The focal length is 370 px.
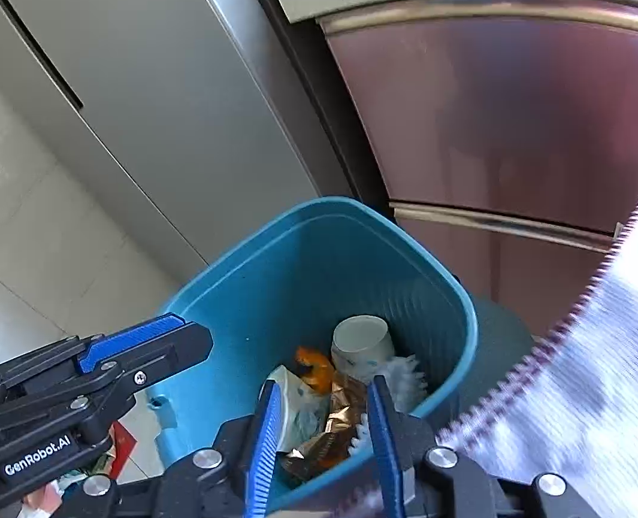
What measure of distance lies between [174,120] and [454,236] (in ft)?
1.645

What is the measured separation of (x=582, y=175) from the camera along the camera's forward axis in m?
0.369

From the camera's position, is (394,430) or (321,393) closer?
(394,430)

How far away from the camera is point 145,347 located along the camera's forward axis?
5.71 inches

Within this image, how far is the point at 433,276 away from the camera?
8.08 inches

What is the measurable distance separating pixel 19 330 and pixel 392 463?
135.4cm

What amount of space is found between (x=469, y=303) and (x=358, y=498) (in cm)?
11.5

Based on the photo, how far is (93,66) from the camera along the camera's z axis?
496 millimetres

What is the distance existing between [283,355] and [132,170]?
2.128 ft

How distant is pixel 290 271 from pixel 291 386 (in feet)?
0.370

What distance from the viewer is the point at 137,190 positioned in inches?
33.03

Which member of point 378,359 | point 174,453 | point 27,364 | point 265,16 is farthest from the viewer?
point 265,16

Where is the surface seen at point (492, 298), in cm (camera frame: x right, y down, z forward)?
(33.9, 7.1, 66.3)

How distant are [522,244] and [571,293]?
13.8 cm

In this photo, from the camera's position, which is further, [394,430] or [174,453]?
[174,453]

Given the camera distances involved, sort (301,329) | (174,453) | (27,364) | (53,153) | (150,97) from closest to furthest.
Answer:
(27,364) < (174,453) < (301,329) < (150,97) < (53,153)

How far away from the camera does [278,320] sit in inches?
13.19

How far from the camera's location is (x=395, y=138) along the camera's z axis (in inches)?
19.79

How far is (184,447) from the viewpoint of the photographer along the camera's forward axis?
0.195 metres

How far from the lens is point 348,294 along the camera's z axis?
34.0 centimetres

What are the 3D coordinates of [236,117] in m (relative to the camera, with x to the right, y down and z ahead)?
(-0.112, -0.197, 0.473)

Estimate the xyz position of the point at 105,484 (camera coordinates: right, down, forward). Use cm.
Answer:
(-5.0, 5.0, 6.2)

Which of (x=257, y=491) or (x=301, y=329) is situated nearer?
(x=257, y=491)
